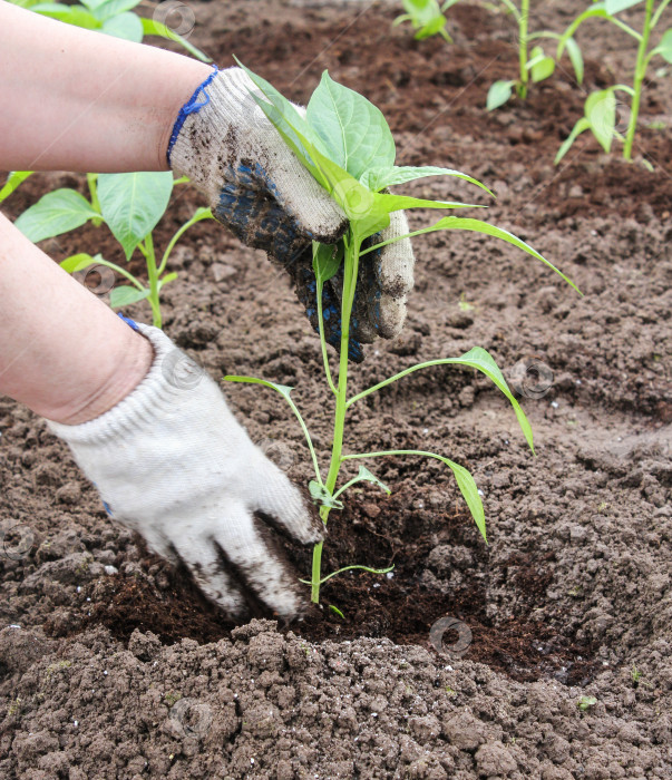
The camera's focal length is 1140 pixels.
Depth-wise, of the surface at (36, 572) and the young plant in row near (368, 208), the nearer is the young plant in row near (368, 208).
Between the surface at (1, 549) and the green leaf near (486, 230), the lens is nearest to the green leaf near (486, 230).
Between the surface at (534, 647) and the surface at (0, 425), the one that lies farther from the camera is the surface at (0, 425).
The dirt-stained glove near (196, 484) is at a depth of 0.649 metres.
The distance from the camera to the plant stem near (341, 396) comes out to 0.658 metres.
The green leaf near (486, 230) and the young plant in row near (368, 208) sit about 0.062 metres from each other.
